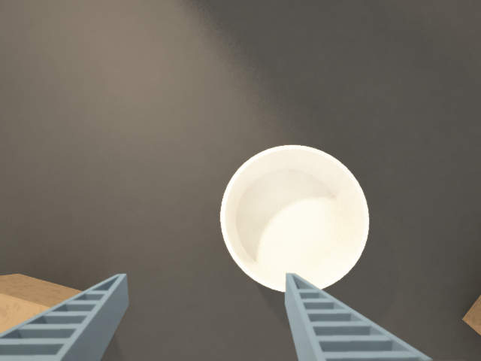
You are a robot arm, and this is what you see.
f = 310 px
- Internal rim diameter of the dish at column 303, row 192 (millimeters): 70mm
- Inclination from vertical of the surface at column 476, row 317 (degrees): 0 deg
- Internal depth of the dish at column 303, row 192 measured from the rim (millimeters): 28mm
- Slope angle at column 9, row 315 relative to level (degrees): 0 deg
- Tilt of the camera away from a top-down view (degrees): 12 deg
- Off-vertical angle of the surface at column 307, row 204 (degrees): 90 deg
